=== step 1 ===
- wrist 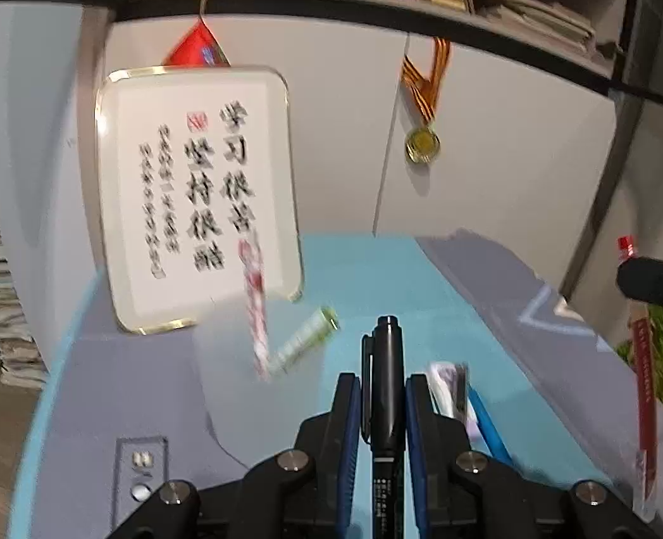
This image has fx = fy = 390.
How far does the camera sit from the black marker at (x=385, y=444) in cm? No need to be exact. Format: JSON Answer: {"estimate_cm": 10}
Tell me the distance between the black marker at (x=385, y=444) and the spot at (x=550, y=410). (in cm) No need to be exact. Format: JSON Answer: {"estimate_cm": 26}
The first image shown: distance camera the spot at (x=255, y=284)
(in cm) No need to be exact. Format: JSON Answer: {"estimate_cm": 23}
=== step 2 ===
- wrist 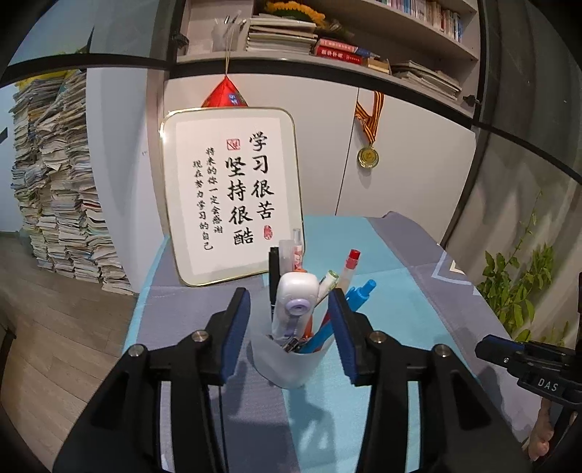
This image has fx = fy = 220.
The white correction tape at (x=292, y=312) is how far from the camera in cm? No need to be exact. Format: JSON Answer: {"estimate_cm": 13}
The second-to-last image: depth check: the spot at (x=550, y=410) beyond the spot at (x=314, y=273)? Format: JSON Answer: {"estimate": false}
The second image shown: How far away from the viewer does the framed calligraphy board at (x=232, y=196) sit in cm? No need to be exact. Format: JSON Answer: {"estimate_cm": 28}
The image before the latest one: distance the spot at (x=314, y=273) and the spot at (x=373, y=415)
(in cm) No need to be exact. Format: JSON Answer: {"estimate_cm": 33}
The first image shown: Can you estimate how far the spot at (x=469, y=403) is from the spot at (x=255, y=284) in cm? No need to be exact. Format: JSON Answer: {"estimate_cm": 18}
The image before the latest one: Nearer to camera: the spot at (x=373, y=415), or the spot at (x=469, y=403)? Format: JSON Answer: {"estimate": "spot at (x=373, y=415)"}
